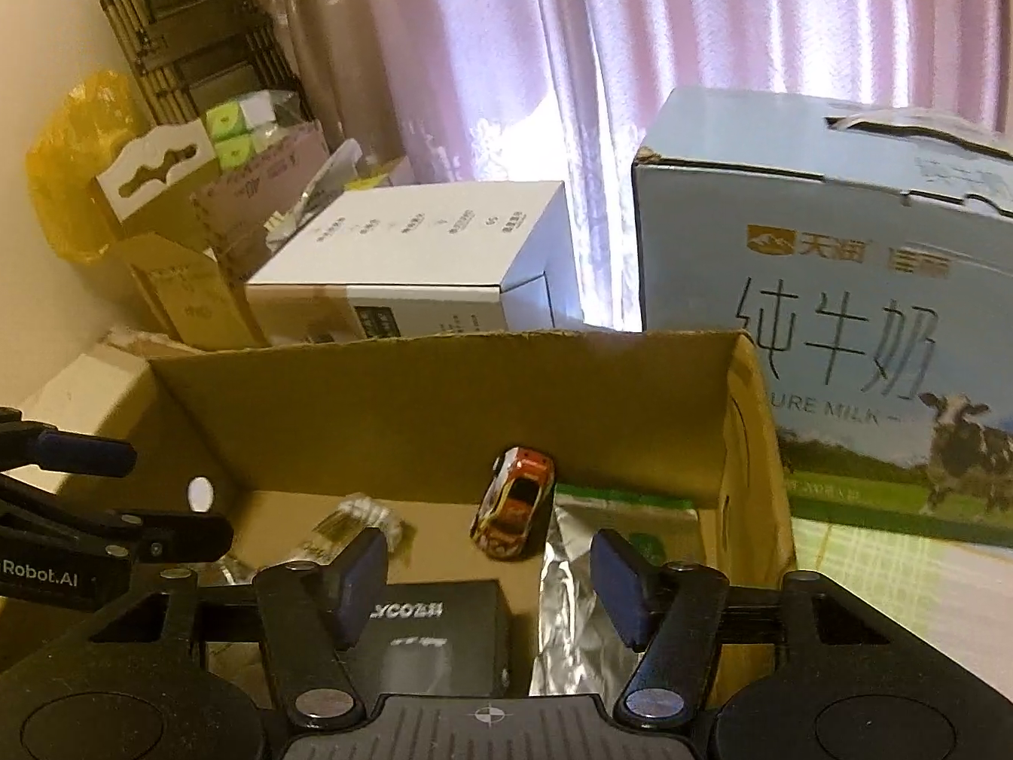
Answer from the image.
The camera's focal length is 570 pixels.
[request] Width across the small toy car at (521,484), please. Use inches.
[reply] It's about 1.0 inches across.
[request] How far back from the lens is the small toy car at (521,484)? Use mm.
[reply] 280 millimeters from the camera.
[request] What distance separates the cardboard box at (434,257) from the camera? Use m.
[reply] Around 0.302 meters.
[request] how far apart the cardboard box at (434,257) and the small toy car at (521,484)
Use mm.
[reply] About 131 millimeters apart.
